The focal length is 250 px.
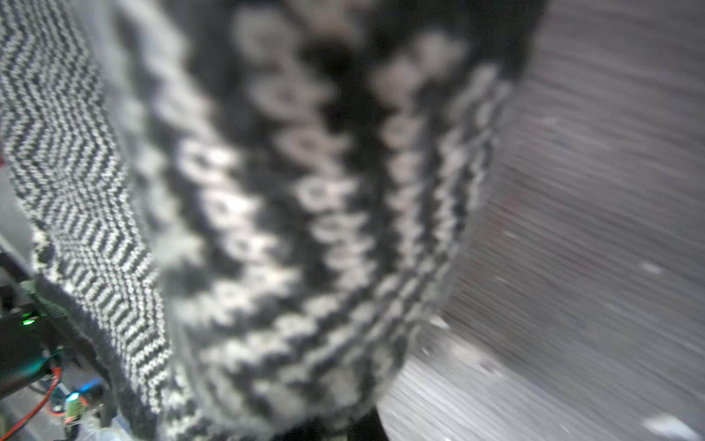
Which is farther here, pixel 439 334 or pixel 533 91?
pixel 439 334

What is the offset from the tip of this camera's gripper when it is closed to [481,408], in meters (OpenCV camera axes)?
(0.054, 0.019, 0.003)

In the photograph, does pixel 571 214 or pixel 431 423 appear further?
pixel 431 423

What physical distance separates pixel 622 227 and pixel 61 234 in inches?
9.61

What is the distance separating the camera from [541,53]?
6.9 cm

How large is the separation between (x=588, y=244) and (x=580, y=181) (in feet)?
0.059

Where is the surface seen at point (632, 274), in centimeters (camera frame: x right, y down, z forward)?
(8.4, 1.4, 7.2)

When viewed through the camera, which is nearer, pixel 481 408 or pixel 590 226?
pixel 590 226

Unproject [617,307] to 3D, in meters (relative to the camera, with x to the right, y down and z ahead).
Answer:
(0.083, 0.024, 0.075)

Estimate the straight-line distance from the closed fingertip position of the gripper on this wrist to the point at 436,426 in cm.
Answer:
5.3

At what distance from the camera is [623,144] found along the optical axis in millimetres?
67

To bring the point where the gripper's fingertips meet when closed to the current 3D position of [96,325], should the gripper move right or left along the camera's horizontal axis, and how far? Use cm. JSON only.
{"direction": "left", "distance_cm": 13.8}

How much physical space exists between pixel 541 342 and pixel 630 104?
0.231 ft

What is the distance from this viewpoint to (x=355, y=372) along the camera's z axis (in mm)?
60

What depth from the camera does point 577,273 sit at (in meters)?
0.077

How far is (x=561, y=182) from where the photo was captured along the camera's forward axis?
0.241ft

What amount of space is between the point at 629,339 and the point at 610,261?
24mm

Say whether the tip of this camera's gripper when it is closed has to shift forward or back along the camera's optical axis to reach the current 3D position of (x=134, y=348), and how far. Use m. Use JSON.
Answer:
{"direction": "forward", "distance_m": 0.037}

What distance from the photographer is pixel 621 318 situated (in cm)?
7.5

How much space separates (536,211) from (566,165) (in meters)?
0.014

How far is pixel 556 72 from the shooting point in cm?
6.9

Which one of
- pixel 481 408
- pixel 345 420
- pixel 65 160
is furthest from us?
pixel 65 160

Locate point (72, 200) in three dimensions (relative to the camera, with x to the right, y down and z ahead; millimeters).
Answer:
(-143, -10, 130)

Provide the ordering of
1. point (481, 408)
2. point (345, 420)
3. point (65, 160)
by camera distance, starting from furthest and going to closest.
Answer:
point (65, 160) → point (481, 408) → point (345, 420)

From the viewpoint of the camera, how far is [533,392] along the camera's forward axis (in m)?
0.089

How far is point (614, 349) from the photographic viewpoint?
0.253 feet
